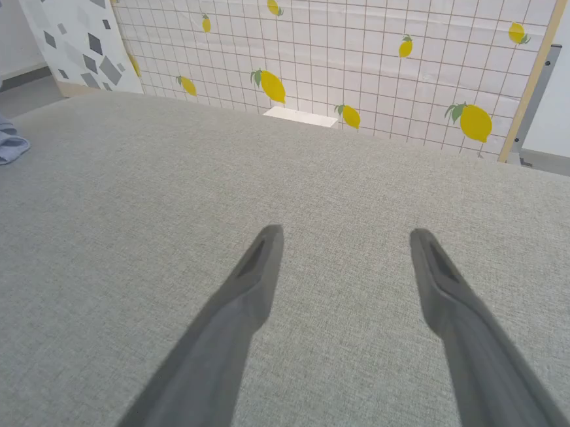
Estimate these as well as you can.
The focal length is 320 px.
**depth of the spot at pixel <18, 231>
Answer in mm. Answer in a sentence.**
Seen from the camera, the spot at pixel <18, 231> lies at a depth of 290 mm.

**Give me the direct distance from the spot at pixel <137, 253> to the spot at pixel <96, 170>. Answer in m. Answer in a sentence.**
Measured in 3D, the distance from the spot at pixel <137, 253> to the spot at pixel <96, 170> is 0.142 m.

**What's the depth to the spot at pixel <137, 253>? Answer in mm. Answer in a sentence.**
The camera is separated from the spot at pixel <137, 253> by 256 mm.

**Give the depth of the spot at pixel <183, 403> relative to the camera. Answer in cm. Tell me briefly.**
The spot at pixel <183, 403> sits 6.2 cm from the camera.

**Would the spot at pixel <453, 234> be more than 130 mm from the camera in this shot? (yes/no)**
yes

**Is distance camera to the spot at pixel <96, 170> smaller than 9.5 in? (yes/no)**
no

